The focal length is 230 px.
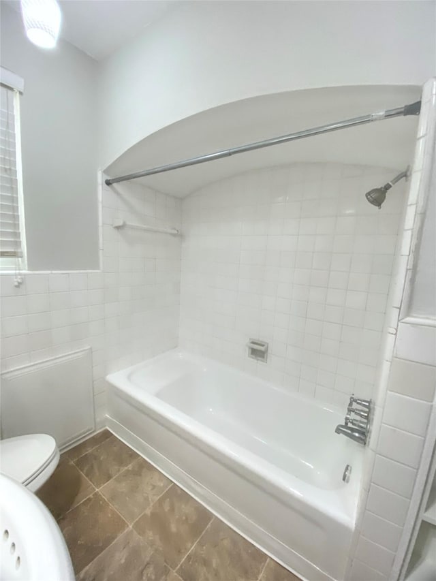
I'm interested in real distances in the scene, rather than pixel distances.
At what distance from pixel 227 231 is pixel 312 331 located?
1.03 meters

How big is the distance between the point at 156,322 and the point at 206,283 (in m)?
0.58

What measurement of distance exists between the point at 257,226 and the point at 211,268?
544 mm

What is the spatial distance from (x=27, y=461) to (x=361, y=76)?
79.5 inches

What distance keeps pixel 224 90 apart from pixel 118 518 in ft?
6.87

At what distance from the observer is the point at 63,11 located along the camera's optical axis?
1.12 meters

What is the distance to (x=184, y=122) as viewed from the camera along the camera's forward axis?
1100mm

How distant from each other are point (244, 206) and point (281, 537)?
6.39 ft

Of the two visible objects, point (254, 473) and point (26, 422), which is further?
point (26, 422)

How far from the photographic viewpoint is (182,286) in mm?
2248

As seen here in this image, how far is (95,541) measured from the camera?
107 cm

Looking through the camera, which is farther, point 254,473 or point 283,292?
point 283,292

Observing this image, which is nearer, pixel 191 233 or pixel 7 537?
pixel 7 537

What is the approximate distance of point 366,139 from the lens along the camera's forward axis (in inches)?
43.1

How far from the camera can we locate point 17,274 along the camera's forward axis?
1252mm

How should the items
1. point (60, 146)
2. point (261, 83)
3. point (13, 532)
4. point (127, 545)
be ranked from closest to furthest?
point (13, 532) < point (261, 83) < point (127, 545) < point (60, 146)

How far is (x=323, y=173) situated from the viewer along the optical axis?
1.48 meters

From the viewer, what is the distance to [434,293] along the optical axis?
2.18ft

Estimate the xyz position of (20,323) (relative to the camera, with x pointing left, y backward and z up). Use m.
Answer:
(1.12, -1.29, -0.19)

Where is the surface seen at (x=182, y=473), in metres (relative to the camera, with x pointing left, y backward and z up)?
(0.21, -1.34, -1.08)

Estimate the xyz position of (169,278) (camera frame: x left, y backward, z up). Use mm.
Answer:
(459, -2131, 115)

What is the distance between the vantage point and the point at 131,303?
6.07 ft

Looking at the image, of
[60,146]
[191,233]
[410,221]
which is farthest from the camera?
[191,233]
